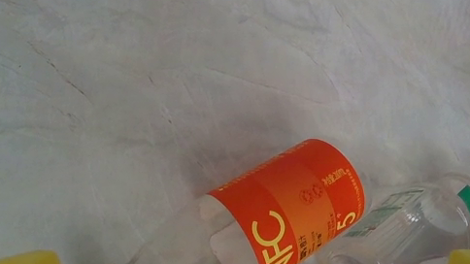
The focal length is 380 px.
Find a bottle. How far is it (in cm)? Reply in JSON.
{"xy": [232, 242], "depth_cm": 18.0}
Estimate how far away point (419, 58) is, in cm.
38.4
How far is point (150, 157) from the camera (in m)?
0.220
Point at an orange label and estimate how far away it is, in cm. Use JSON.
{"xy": [297, 200], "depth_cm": 19.3}
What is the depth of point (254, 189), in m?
0.192
